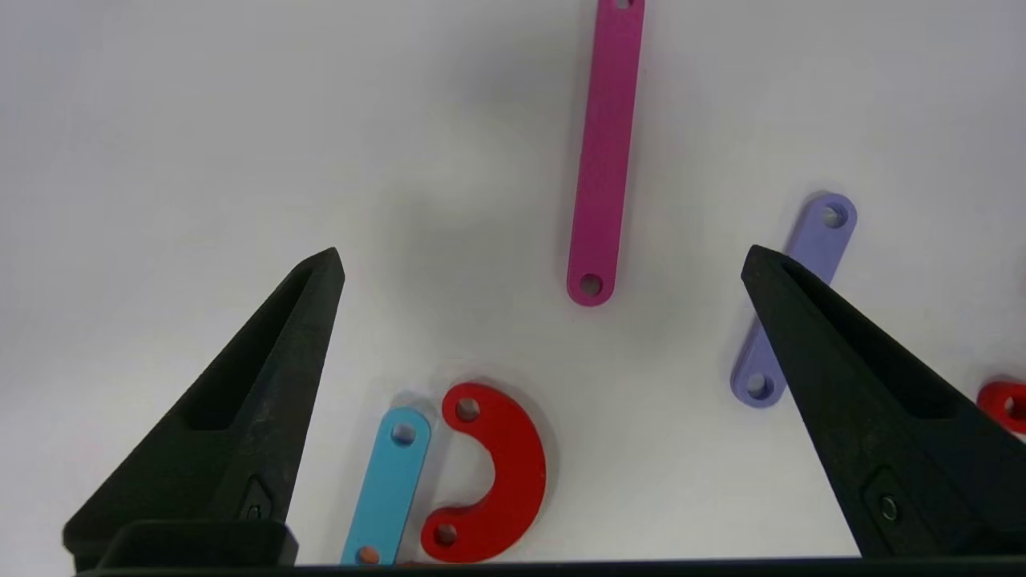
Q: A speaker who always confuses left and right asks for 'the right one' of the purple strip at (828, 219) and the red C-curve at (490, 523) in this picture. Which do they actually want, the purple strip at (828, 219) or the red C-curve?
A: the red C-curve
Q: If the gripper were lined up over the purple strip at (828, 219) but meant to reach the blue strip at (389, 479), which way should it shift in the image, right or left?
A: left
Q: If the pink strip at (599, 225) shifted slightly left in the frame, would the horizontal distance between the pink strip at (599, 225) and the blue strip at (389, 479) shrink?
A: yes
